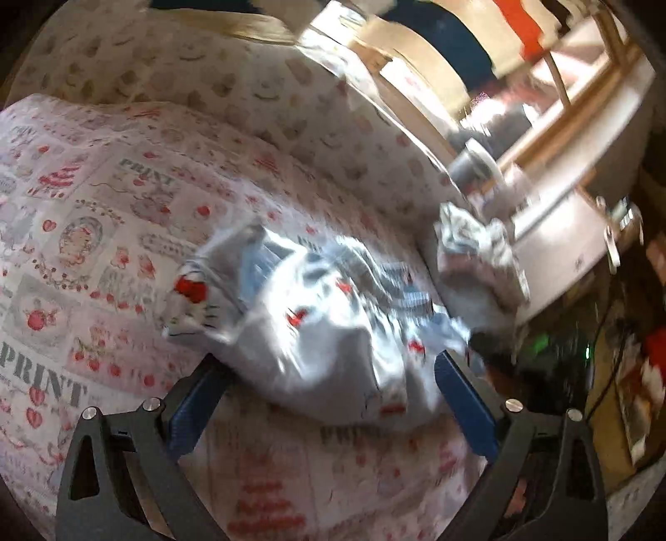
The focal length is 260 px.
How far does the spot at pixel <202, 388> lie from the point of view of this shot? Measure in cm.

approximately 7.9 cm

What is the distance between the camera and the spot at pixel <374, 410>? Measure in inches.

approximately 4.8 in

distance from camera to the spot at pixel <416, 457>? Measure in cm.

approximately 15.9 cm

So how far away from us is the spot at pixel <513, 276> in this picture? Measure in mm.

approximately 362 mm

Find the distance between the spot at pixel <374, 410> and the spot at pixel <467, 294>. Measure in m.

approximately 0.318 m

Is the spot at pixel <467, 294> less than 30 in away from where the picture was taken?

yes

